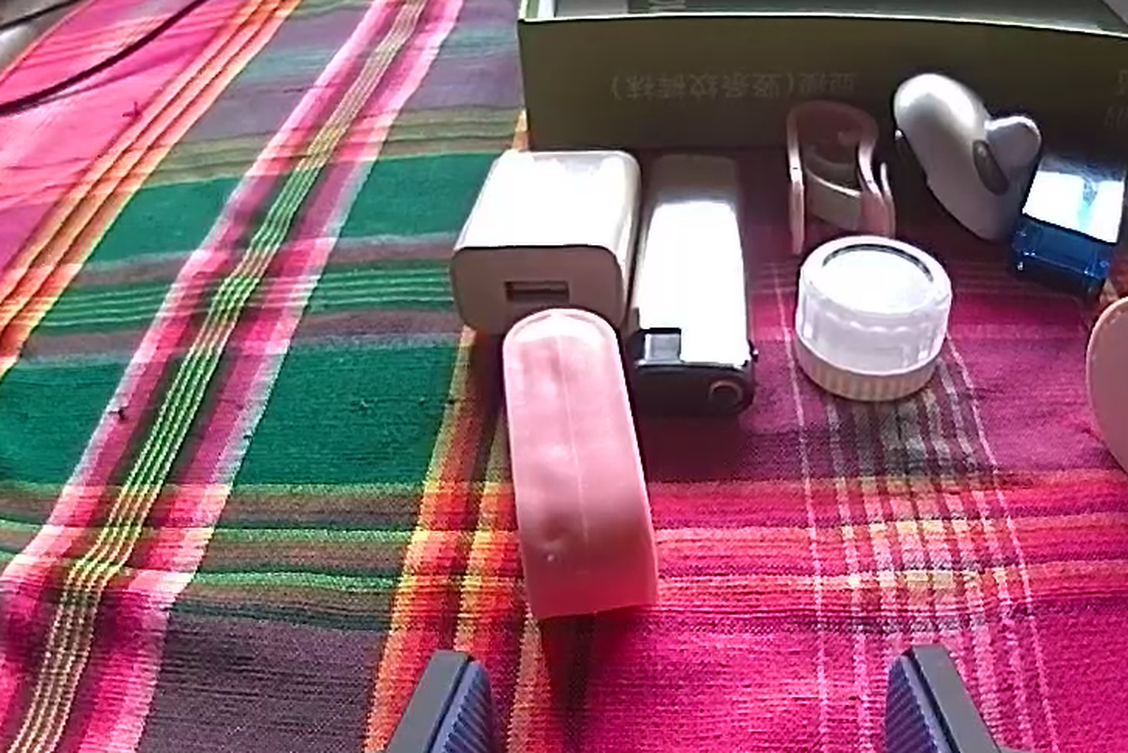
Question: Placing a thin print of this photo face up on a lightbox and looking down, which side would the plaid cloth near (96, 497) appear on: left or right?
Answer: Left.

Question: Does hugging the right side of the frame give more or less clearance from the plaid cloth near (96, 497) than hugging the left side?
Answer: More.

